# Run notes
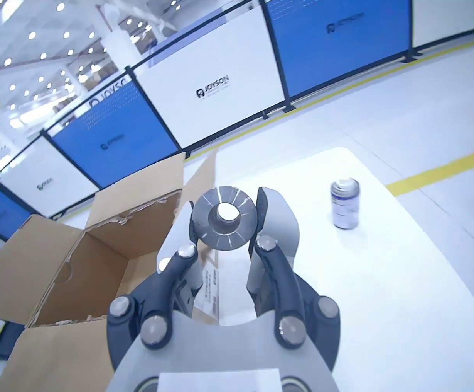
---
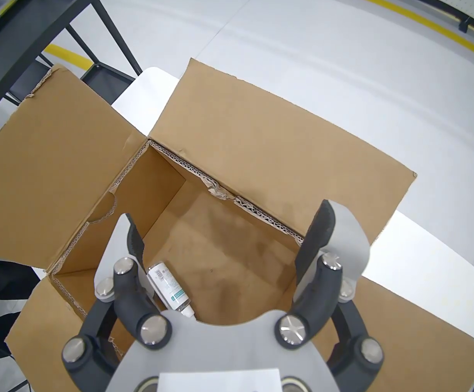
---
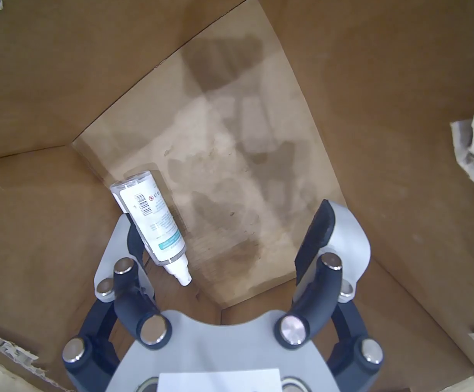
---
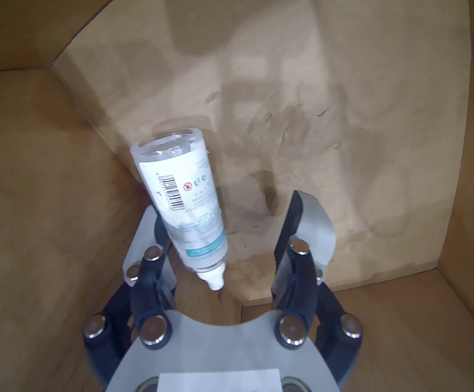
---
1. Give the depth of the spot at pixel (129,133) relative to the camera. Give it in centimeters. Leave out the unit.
15
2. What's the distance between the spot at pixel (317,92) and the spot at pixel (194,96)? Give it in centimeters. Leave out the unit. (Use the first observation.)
155
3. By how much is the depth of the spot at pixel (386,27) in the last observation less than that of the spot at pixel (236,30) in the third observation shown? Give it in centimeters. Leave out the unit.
5
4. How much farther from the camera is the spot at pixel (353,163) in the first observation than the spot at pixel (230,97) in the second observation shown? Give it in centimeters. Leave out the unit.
22
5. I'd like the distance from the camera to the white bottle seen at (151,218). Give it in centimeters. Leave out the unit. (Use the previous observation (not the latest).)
18
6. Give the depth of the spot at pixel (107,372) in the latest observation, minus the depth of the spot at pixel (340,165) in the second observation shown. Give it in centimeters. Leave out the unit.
-14
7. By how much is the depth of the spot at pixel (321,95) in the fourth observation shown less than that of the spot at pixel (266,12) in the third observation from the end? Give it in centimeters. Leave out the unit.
120
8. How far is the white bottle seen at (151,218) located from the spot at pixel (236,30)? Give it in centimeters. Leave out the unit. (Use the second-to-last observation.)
19
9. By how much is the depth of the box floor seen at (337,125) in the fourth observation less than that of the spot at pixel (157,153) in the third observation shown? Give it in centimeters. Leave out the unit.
6
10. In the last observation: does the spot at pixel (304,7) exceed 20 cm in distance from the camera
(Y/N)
N.
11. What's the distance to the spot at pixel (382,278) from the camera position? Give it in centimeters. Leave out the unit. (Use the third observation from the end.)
33
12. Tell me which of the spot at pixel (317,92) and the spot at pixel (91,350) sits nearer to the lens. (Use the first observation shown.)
spot at pixel (91,350)
